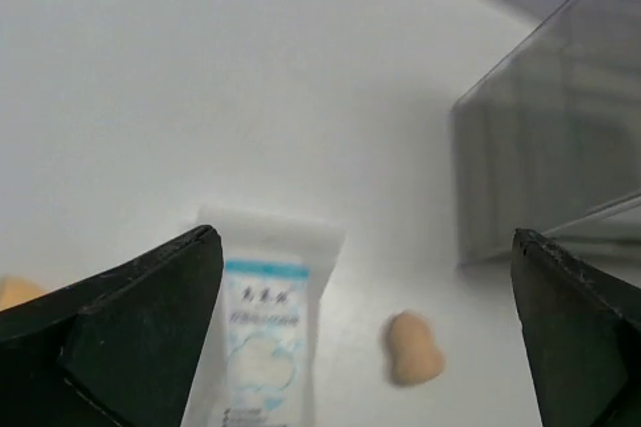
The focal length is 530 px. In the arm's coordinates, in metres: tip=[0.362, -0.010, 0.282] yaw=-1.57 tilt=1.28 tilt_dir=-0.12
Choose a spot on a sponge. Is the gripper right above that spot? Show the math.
Sponge: pixel (9, 291)
Spot straight below the gripper: (243, 322)
Offset right in the picture ≈ -0.142 m
Offset up in the picture ≈ 0.012 m
Picture right, in the arm's axes = (cos(yaw), sin(yaw)) = (cos(-1.57), sin(-1.57)) = (0.001, -1.000)
Picture up, in the arm's axes = (-sin(yaw), cos(yaw)) = (1.000, 0.001)
Move = offset right × picture right + offset up × picture up = -0.142 × (0.001, -1.000) + 0.012 × (1.000, 0.001) = (0.012, 0.142) m
Target = tip + move = (0.362, -0.010) + (0.012, 0.142) = (0.374, 0.132) m
Distance to move = √(0.012² + 0.142²) = 0.143 m
Lined up (within 0.02 m)? 0.143 ≥ 0.02, so no
